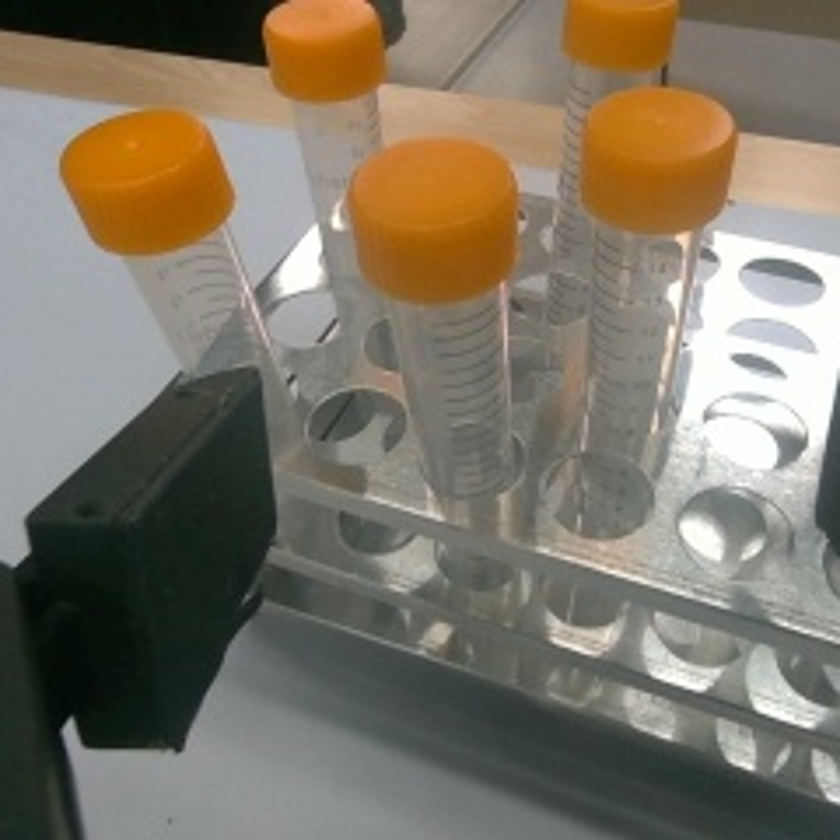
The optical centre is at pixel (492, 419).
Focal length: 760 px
**How is the orange-capped tube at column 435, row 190 positioned relative to the camera? Give its x, y, z in centimetres, where the axes are x right, y down, z forward.**
-0.7, -2.8, 9.2

